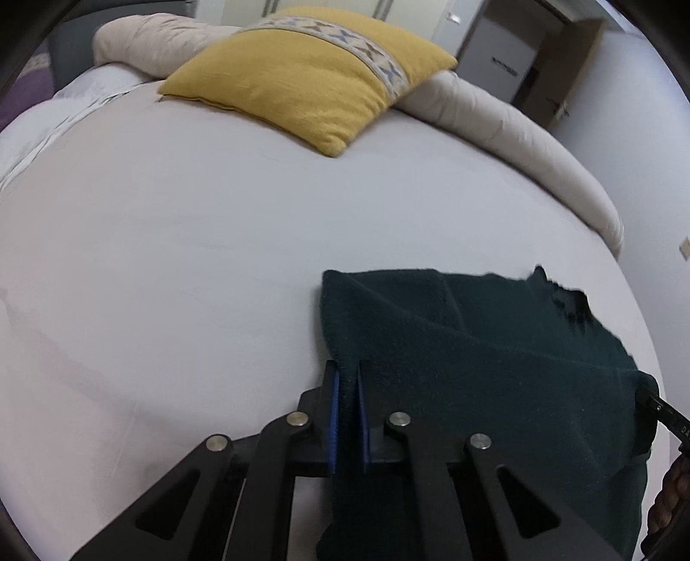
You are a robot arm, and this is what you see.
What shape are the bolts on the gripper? Round
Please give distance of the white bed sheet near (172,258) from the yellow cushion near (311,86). 26.2 cm
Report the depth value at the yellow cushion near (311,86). 24.3 cm
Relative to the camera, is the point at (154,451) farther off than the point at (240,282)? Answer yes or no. No
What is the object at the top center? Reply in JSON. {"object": "cushion"}
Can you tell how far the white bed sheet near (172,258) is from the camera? 13.7 cm
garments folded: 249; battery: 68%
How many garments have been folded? 249 garments have been folded.
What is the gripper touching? The gripper is touching a dark green piece of fabric that looks like a garment.
